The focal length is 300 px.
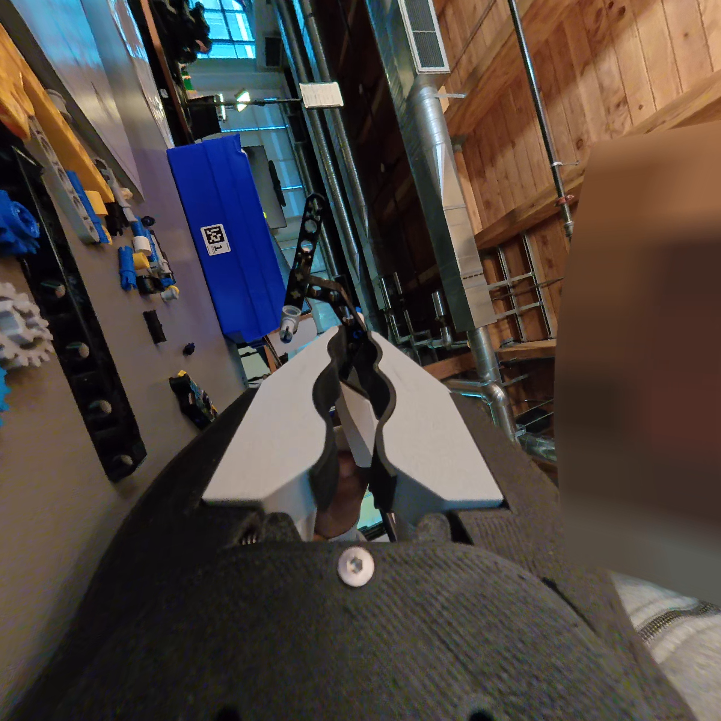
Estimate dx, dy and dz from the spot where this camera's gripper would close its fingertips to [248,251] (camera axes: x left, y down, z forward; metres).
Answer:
(0.161, -0.143, 0.282)

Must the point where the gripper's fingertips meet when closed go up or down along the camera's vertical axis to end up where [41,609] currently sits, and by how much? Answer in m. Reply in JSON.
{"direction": "down", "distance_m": 0.058}

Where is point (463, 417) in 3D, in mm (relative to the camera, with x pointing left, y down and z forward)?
(-29, 16, 85)

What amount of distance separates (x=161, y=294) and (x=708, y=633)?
0.40 meters

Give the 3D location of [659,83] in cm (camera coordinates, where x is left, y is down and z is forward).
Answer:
(-184.9, -171.2, 187.2)

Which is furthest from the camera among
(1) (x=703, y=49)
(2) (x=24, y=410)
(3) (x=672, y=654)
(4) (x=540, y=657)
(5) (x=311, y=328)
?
(1) (x=703, y=49)

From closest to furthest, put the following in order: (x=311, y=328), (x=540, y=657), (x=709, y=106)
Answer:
(x=540, y=657) < (x=311, y=328) < (x=709, y=106)

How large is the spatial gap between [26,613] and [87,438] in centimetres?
3.9

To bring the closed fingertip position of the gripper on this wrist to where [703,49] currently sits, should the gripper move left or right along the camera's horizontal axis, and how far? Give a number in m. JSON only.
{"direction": "right", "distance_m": 1.905}

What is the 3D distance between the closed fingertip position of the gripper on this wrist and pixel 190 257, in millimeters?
303

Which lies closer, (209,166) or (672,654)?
(672,654)

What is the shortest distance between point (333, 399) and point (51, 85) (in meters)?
0.16

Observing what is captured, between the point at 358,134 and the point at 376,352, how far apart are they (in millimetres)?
5816

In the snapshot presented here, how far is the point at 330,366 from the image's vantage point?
0.10m

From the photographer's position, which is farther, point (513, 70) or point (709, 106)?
point (513, 70)

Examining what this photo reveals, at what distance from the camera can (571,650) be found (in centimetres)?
4.2

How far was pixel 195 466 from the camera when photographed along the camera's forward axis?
7.1 centimetres

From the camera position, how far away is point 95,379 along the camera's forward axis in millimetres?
79

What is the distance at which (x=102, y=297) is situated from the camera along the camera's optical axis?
0.359 ft

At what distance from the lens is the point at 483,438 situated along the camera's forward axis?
0.08 meters

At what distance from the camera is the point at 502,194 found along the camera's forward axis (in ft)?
10.37

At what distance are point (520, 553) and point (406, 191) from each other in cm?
474.3

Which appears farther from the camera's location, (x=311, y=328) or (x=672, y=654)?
(x=311, y=328)

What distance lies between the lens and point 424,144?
9.066ft

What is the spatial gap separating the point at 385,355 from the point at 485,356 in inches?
121.22

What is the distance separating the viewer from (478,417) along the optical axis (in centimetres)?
8.5

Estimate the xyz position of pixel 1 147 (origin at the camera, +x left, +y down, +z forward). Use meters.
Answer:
(0.084, -0.050, 0.071)
